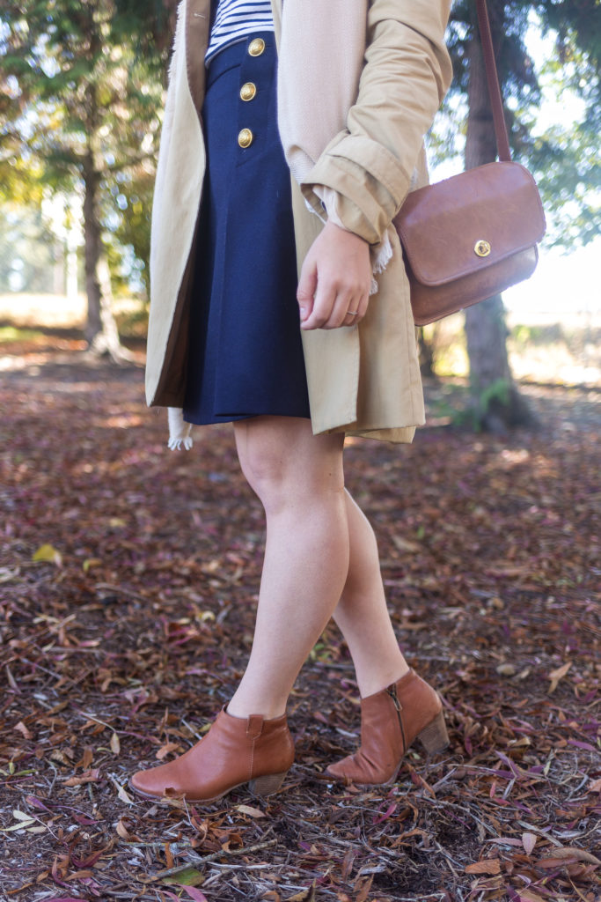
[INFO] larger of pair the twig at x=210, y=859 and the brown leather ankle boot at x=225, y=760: The brown leather ankle boot
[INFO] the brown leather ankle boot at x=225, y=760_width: 0.10 m
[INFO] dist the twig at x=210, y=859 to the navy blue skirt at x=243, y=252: 0.80 m
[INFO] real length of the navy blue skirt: 0.50 m
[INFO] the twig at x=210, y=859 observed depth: 1.45 m
